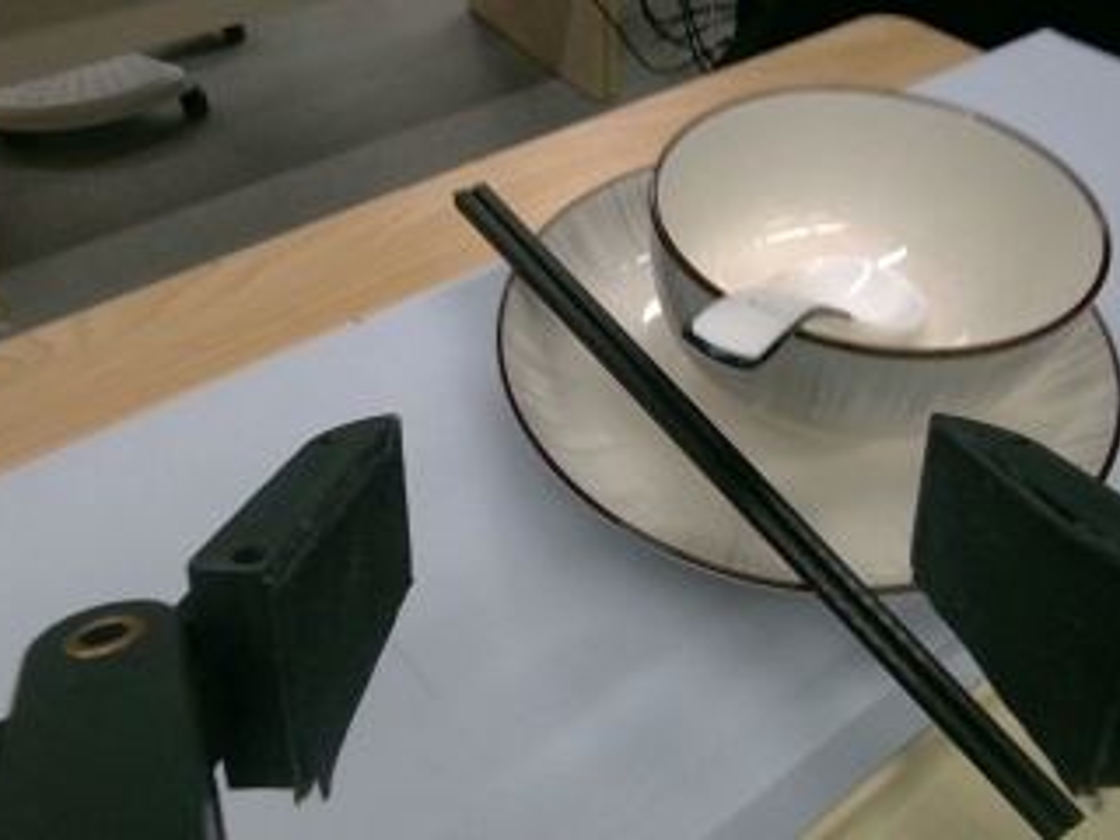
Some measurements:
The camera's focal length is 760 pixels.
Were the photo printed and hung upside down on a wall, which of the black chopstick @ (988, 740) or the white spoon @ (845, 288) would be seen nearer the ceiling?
the black chopstick
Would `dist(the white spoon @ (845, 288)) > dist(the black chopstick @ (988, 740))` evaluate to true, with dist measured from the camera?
yes
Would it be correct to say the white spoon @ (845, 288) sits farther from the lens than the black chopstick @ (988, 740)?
yes
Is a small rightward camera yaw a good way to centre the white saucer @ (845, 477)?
yes
